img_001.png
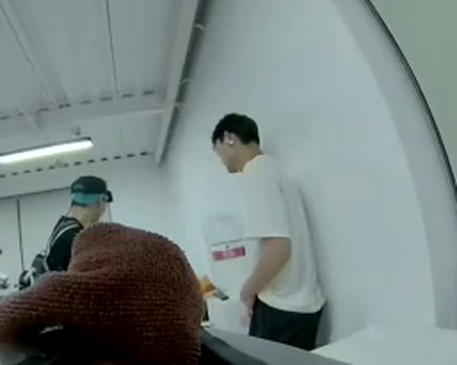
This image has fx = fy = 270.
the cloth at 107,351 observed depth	7 centimeters
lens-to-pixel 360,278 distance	90 centimeters
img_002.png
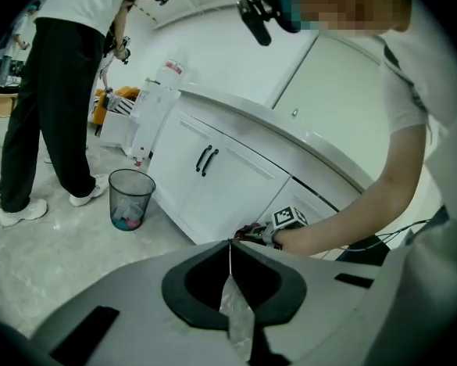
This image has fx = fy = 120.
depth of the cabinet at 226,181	44 centimeters
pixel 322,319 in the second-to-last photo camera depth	106 centimeters
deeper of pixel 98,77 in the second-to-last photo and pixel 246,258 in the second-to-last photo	pixel 98,77 in the second-to-last photo
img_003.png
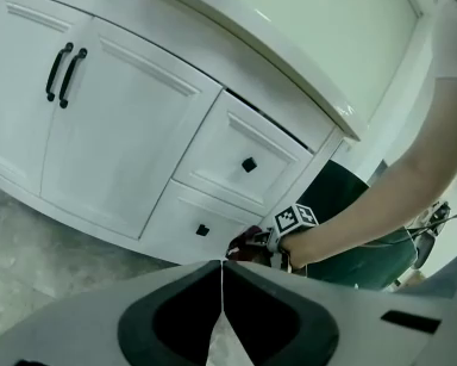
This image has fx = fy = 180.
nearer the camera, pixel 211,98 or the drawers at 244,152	pixel 211,98
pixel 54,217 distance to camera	36 centimeters
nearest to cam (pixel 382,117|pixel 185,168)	pixel 185,168
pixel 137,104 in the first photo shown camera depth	290 centimeters
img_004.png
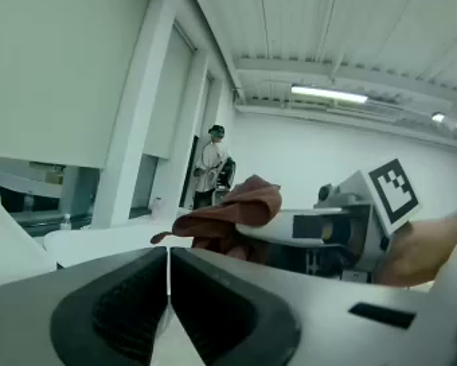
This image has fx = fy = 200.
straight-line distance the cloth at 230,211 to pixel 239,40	260 centimeters
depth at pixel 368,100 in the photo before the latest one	104 centimeters
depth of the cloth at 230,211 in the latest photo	19 centimeters
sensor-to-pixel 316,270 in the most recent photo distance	21 centimeters
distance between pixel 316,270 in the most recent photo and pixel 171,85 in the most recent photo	193 centimeters
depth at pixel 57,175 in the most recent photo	124 centimeters
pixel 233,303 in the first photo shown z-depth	143 centimeters
